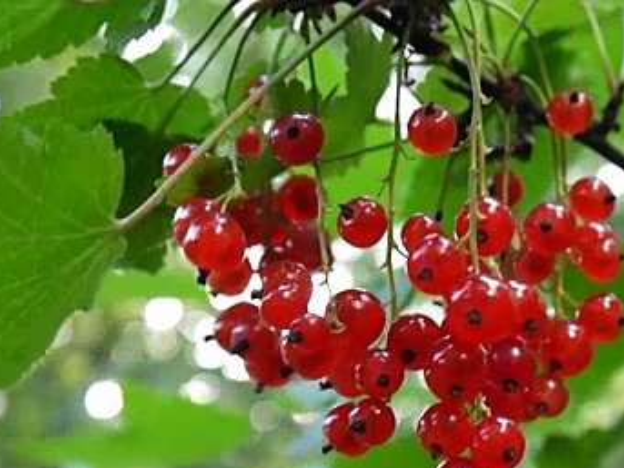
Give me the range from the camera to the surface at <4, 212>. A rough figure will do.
~9 inches.
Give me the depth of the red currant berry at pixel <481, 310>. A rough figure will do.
~9 inches.
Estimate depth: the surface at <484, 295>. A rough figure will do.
~9 inches.
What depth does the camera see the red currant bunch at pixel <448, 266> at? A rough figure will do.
~9 inches.
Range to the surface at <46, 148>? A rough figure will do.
~9 inches.
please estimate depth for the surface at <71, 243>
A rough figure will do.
~9 inches.
